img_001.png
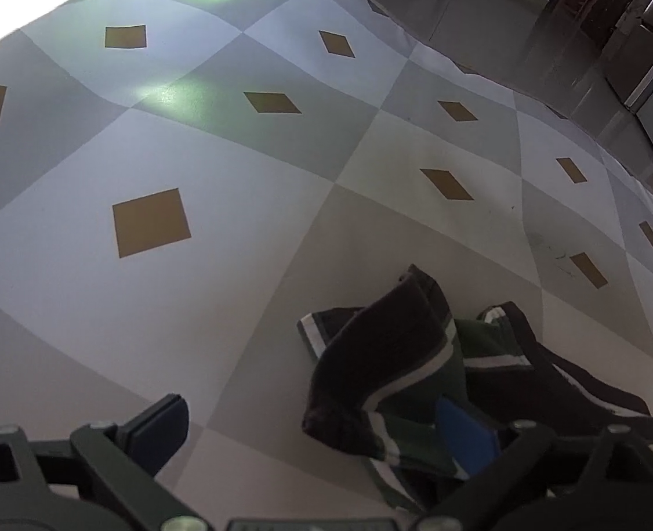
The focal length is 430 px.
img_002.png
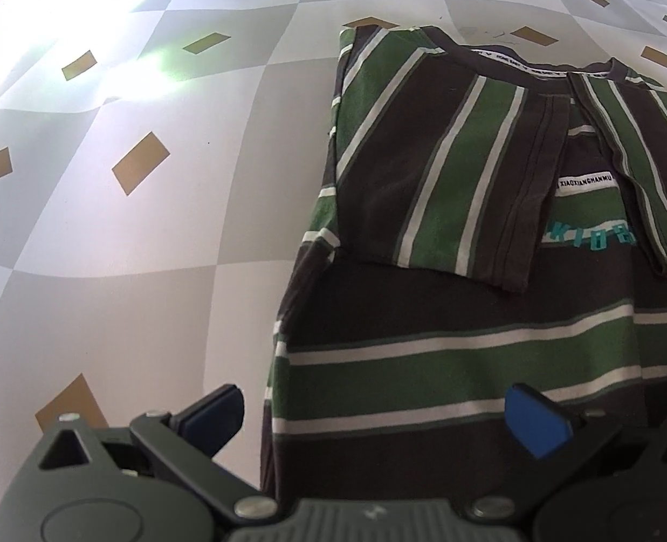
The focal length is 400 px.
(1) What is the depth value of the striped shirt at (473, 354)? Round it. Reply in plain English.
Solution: From the viewpoint of this photo, the striped shirt at (473, 354) is 17 centimeters away.
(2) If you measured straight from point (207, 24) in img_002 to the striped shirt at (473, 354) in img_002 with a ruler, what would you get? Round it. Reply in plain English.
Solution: The distance separating point (207, 24) in img_002 and the striped shirt at (473, 354) in img_002 is roughly 45 centimeters.
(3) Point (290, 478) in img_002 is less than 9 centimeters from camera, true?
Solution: No
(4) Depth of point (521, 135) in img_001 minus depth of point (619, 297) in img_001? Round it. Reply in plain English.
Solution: Relative to point (619, 297) in img_001, point (521, 135) in img_001 is further back by 14 centimeters.
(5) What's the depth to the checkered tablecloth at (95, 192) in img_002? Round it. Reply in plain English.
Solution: The depth at the checkered tablecloth at (95, 192) in img_002 is 26 centimeters.
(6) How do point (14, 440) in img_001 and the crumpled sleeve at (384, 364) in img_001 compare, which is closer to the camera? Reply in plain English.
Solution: Of point (14, 440) in img_001 and the crumpled sleeve at (384, 364) in img_001, the camera is closer to point (14, 440) in img_001.
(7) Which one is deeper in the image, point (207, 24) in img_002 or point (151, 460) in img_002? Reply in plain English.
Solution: Between point (151, 460) in img_002 and point (207, 24) in img_002, the one lying at greater depth is point (207, 24) in img_002.
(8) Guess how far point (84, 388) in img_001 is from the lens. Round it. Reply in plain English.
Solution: The camera sees point (84, 388) in img_001 at a depth of 17 centimeters.
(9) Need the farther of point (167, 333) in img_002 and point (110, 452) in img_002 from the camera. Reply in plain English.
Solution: Checking point (167, 333) in img_002 against point (110, 452) in img_002, the farther from the camera turns out to be point (167, 333) in img_002.
